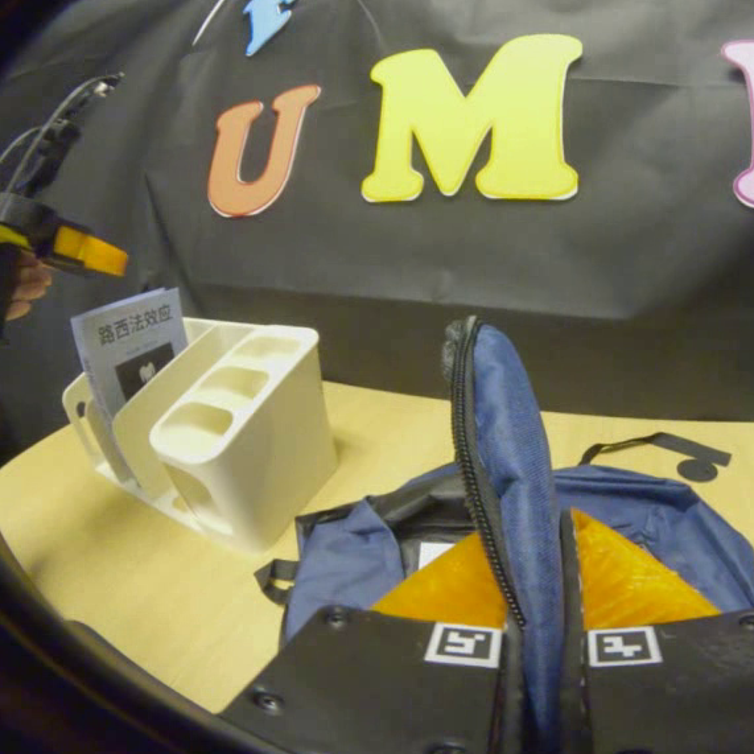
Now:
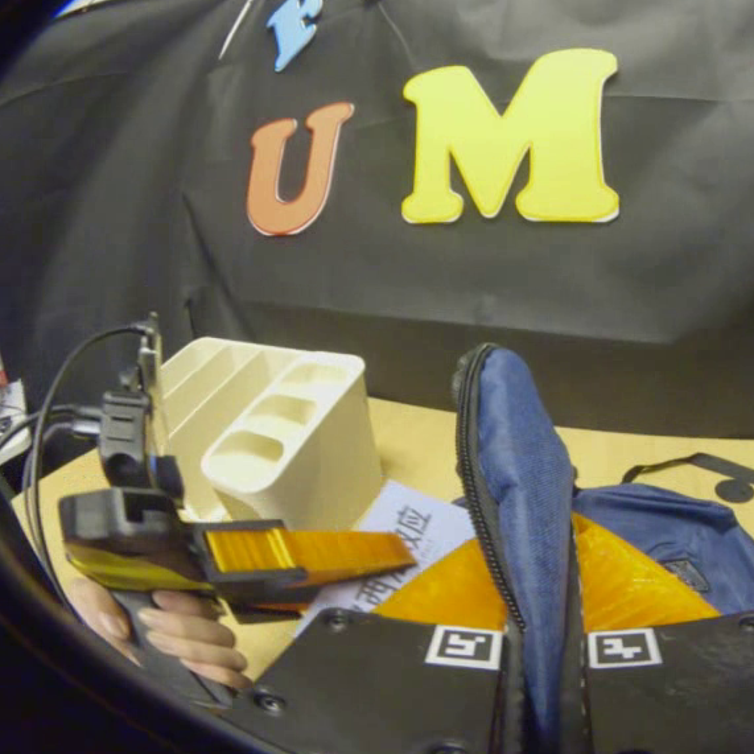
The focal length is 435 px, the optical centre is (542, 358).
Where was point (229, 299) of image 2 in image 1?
[185, 281]
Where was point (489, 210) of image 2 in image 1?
[449, 188]
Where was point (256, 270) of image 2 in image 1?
[214, 251]
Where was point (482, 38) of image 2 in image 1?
[452, 24]
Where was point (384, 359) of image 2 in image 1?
[339, 339]
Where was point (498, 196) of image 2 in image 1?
[458, 174]
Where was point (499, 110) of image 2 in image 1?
[464, 91]
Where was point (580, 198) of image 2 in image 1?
[540, 176]
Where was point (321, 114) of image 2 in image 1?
[288, 96]
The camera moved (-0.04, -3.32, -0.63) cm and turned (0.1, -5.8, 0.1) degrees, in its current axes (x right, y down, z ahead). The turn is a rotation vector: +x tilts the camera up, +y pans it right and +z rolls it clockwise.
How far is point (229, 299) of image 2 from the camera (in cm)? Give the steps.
In image 1: (185, 281)
Lens distortion: too large to triangulate
Depth ≈ 78.7 cm
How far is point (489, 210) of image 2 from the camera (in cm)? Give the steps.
In image 1: (449, 188)
Lens distortion: too large to triangulate
Depth ≈ 57.7 cm
